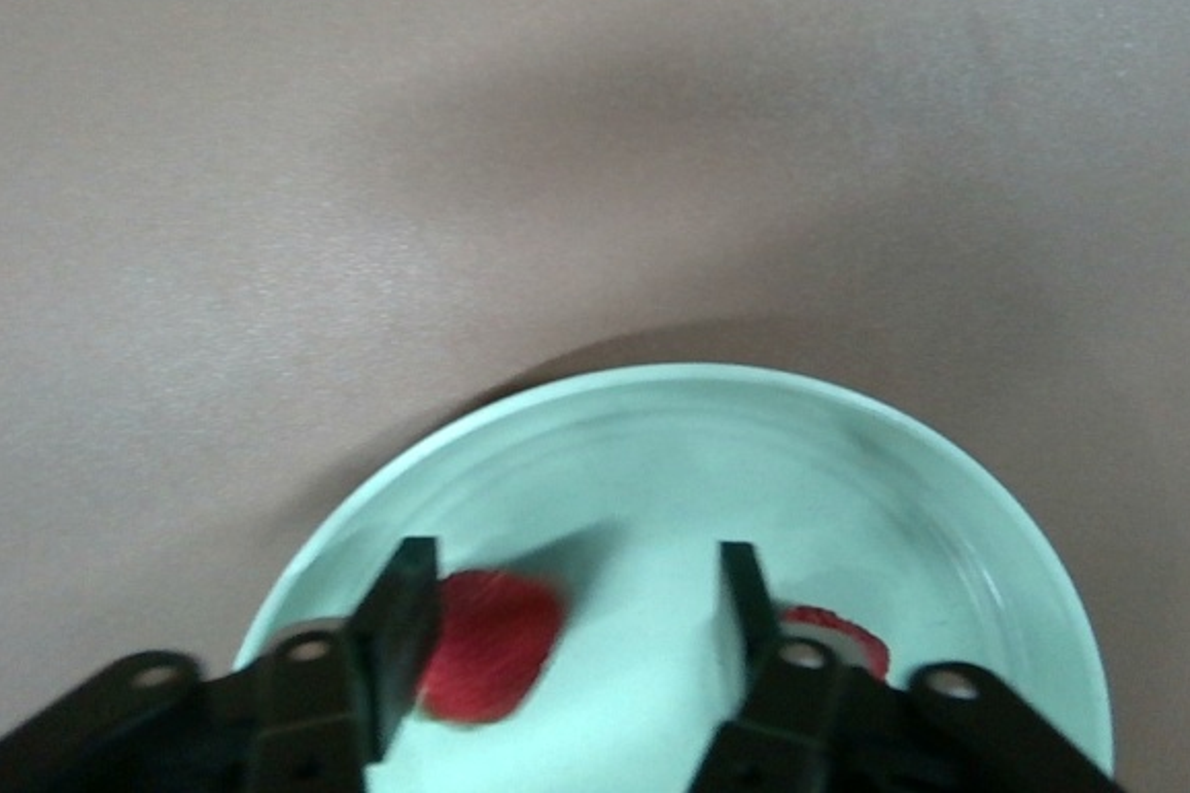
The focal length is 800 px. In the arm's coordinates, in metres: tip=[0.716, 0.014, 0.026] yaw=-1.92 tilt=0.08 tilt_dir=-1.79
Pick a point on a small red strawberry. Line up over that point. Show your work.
Small red strawberry: pixel (501, 623)
Spot straight below the gripper: (576, 564)
Error right in the image ≈ -0.016 m
Error up in the image ≈ -0.003 m
Image right, in the arm's axes = (cos(yaw), sin(yaw)) = (cos(-1.92), sin(-1.92)) = (-0.342, -0.940)
Image up, in the arm's axes = (-sin(yaw), cos(yaw)) = (0.940, -0.342)
Move = error right × image right + error up × image up = -0.016 × (-0.342, -0.940) + (-0.003) × (0.940, -0.342) = (0.003, 0.016) m
New position = tip + move = (0.716, 0.014) + (0.003, 0.016) = (0.719, 0.030) m
Distance to move = √(0.003² + 0.016²) = 0.016 m
Lined up before the move (within 0.02 m)? 0.016 < 0.02, so yes
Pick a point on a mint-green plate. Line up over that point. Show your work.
Mint-green plate: pixel (606, 483)
Spot straight below the gripper: (576, 564)
Error right in the image ≈ 0.007 m
Error up in the image ≈ 0.021 m
Image right, in the arm's axes = (cos(yaw), sin(yaw)) = (cos(-1.92), sin(-1.92)) = (-0.342, -0.940)
Image up, in the arm's axes = (-sin(yaw), cos(yaw)) = (0.940, -0.342)
Move = error right × image right + error up × image up = 0.007 × (-0.342, -0.940) + 0.021 × (0.940, -0.342) = (0.017, -0.014) m
New position = tip + move = (0.716, 0.014) + (0.017, -0.014) = (0.733, 0.000) m
Distance to move = √(0.017² + (-0.014)²) = 0.022 m
Lined up before the move (within 0.02 m)? 0.022 ≥ 0.02, so no
